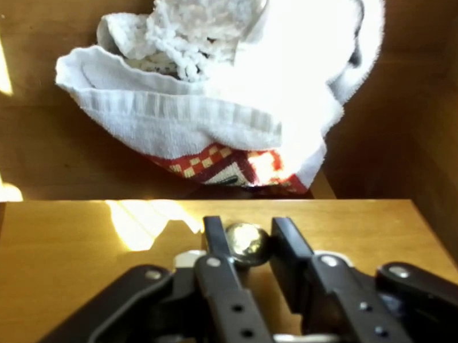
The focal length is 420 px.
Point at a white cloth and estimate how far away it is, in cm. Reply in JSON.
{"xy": [257, 98], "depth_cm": 25.5}
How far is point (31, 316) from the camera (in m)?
0.153
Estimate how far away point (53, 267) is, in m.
0.170
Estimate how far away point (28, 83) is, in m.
0.321
